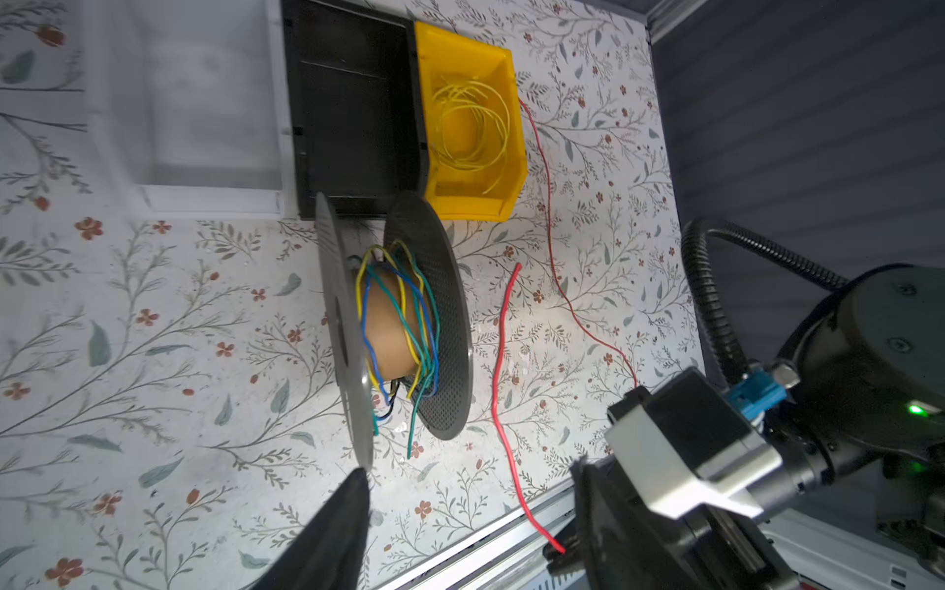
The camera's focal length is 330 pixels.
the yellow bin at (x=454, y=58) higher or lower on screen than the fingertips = higher
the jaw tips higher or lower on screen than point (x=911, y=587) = higher
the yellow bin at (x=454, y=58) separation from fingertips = 41.5 cm
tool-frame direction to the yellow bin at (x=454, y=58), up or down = up
